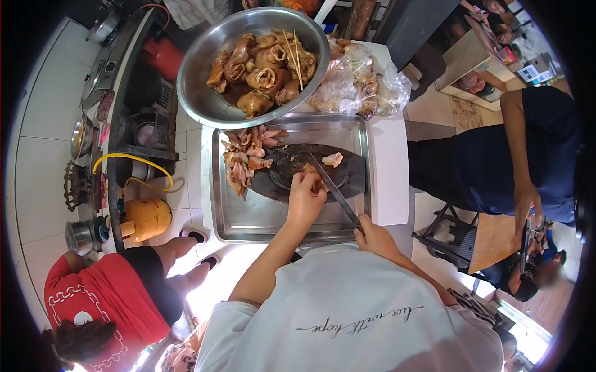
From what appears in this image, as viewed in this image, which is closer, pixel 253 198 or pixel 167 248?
pixel 253 198

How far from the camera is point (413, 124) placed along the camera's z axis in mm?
1230

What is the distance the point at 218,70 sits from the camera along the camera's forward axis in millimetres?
422

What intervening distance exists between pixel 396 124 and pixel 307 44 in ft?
1.146

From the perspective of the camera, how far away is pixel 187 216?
49.84 inches

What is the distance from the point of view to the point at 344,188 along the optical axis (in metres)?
0.478

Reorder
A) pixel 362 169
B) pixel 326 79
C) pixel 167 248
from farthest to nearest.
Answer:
pixel 167 248 > pixel 362 169 > pixel 326 79

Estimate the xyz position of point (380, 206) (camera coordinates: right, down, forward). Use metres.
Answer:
(0.228, 0.035, 0.489)

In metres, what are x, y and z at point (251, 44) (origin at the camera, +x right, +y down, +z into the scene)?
(-0.133, -0.428, 0.408)

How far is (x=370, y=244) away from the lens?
0.354m

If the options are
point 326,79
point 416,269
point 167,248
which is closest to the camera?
point 416,269

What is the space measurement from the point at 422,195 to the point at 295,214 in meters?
1.298

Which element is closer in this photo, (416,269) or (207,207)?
(416,269)

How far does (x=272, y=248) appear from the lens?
1.225 feet

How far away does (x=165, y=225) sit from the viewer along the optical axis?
1206 mm

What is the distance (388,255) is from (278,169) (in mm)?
330

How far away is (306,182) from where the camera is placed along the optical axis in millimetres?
402

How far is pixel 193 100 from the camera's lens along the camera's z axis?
0.438 metres

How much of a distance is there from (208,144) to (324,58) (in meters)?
0.388

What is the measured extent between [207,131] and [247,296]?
0.445m

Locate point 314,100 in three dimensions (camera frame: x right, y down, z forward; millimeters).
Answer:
(44, -243, 448)

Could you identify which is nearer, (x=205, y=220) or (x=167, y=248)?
(x=205, y=220)

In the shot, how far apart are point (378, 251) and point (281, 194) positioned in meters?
0.272
